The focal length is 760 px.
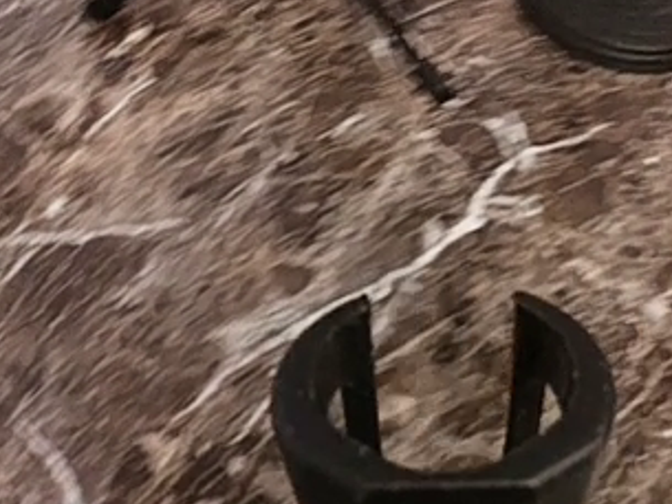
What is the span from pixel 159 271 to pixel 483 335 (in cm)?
13.3

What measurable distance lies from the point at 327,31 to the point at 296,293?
0.15 meters

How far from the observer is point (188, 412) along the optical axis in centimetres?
27.4

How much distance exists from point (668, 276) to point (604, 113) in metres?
0.09

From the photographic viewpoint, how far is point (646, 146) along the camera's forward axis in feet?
1.06

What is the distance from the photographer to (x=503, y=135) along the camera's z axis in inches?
13.05

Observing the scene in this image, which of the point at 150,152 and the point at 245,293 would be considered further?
the point at 150,152

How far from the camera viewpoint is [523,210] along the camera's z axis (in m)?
0.31

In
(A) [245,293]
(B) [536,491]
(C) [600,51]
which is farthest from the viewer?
(C) [600,51]

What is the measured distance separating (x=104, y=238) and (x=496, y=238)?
16.5 cm

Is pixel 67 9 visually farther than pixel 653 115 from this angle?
Yes

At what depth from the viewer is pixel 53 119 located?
353 millimetres

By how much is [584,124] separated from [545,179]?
3.9cm

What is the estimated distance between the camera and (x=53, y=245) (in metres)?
0.32

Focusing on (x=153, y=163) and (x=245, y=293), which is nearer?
(x=245, y=293)

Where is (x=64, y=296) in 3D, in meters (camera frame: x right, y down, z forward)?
(-0.114, 0.017, 0.303)

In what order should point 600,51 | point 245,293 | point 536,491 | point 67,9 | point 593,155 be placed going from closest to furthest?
point 536,491 < point 245,293 < point 593,155 < point 600,51 < point 67,9

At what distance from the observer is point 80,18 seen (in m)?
0.39

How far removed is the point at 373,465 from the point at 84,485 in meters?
0.21

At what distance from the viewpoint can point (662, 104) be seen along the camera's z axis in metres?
0.34

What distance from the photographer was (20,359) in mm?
289

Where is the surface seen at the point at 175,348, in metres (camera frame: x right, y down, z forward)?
(-0.063, 0.037, 0.288)

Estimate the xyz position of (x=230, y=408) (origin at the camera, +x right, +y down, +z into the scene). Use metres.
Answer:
(-0.040, 0.057, 0.274)
